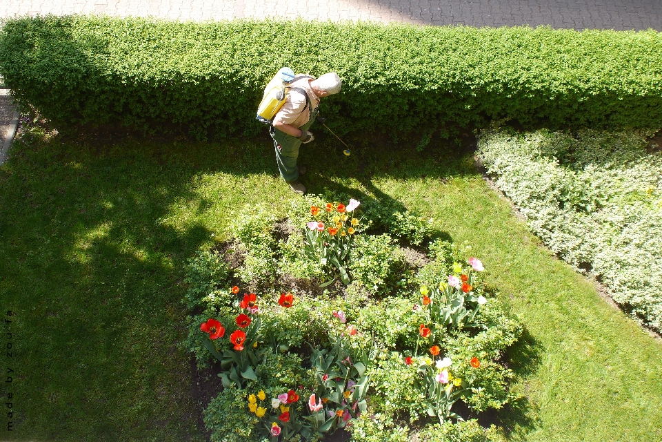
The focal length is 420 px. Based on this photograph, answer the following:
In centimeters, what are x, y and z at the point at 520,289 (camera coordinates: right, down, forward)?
(233, 83, 516)

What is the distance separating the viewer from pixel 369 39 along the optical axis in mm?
5723

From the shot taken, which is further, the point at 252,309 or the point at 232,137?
the point at 232,137

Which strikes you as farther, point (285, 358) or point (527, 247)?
point (527, 247)

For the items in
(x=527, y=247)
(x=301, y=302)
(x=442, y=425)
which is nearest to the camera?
(x=442, y=425)

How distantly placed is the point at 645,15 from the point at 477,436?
8.22 metres

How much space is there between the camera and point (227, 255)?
16.9 feet

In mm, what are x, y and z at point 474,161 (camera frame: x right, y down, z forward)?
(2075, -851, 6066)

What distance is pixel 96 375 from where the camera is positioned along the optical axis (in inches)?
174

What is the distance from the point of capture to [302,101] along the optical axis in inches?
173

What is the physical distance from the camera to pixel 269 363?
407 cm

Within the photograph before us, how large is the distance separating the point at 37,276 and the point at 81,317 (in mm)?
798

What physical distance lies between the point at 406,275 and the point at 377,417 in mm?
1602

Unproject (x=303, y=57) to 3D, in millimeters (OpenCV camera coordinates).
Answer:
(-356, -2130, 5492)

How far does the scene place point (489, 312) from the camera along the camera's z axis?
14.8 ft

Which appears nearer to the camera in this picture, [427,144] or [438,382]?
[438,382]

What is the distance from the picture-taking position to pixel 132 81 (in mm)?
5301

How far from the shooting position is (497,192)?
586 centimetres

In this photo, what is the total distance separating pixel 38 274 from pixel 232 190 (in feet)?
8.02

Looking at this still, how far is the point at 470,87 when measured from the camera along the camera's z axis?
218 inches

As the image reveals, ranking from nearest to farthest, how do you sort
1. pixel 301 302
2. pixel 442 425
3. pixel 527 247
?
1. pixel 442 425
2. pixel 301 302
3. pixel 527 247

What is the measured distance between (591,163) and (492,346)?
3134 mm

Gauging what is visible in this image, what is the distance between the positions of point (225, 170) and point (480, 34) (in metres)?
4.06
